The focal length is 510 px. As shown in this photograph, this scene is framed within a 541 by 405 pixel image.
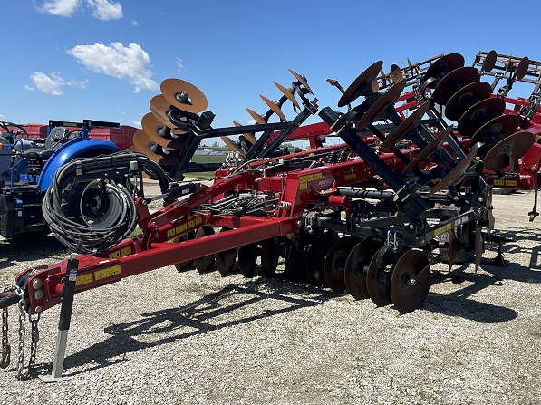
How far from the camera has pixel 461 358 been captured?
386 cm

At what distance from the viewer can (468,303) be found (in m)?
5.26

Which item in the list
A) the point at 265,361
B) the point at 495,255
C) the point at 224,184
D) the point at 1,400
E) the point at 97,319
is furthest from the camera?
the point at 495,255

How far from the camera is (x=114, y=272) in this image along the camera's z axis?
12.8 ft

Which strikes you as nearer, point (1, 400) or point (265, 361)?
point (1, 400)

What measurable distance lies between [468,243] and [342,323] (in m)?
2.79

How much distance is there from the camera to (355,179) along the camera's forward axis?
236 inches

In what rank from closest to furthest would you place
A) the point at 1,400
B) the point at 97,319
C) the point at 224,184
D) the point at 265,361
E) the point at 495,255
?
the point at 1,400, the point at 265,361, the point at 97,319, the point at 224,184, the point at 495,255

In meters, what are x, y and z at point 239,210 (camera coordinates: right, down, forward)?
(-0.34, 0.09, 5.66)

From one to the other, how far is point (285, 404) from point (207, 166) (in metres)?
3.95

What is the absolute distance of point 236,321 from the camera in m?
4.75

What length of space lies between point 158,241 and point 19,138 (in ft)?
21.4

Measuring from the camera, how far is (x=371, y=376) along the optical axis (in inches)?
141

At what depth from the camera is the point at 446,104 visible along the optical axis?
5.10 meters

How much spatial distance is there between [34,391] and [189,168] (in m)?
3.39

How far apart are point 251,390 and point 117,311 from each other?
213cm

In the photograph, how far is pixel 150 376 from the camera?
3587mm

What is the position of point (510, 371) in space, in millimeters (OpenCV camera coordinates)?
(1702, 1199, 3619)

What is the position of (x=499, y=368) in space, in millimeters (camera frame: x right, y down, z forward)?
(1652, 1192, 3679)

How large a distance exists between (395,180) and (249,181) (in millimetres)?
1867

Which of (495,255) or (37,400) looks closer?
(37,400)

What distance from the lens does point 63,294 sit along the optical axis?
363 centimetres

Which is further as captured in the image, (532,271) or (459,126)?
(532,271)
